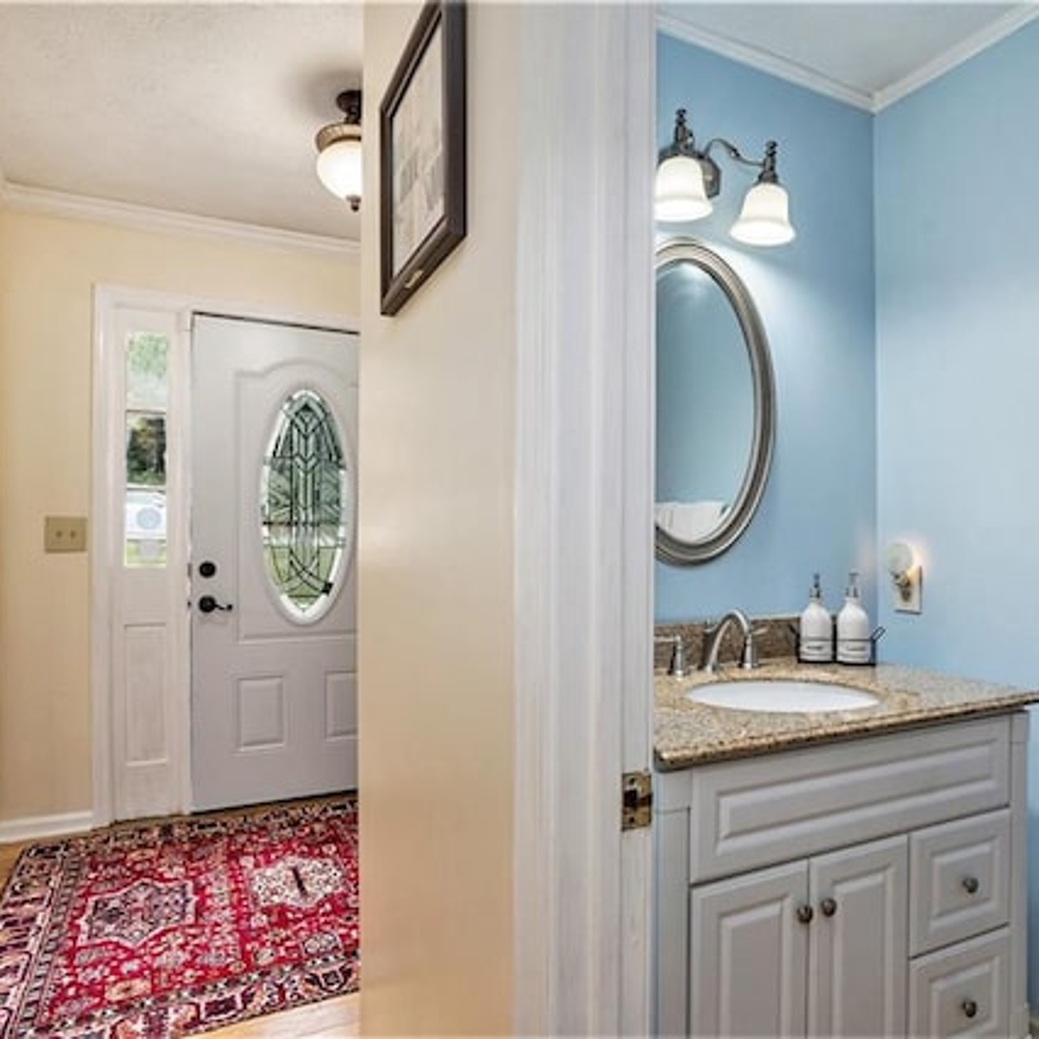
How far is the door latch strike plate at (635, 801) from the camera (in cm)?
89.0
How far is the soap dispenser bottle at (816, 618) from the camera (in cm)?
190.4
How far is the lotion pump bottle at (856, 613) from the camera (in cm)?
188.8
